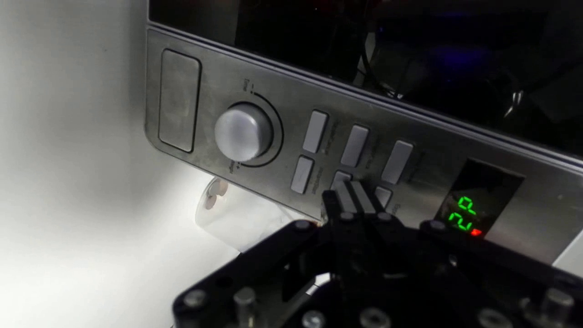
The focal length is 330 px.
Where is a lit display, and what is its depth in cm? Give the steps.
Position in the image: (478, 196)
Edge pixels: (454, 184), (501, 211)
Apparent size = √((501 - 454)² + (211 - 184)²) = 54 px
Real size ≈ 2.5 cm
Depth = focal length · real size / apparent size = 330 · 2.5 / 54 = 15.3 cm
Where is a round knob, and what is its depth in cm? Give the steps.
Position in the image: (243, 132)
Edge pixels: (218, 148), (267, 117)
Apparent size = √((267 - 218)² + (148 - 117)²) = 58 px
Real size ≈ 3.5 cm
Depth = focal length · real size / apparent size = 330 · 3.5 / 58 = 19.9 cm
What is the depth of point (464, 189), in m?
0.162
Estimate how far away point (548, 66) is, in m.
0.136
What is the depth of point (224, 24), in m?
0.183
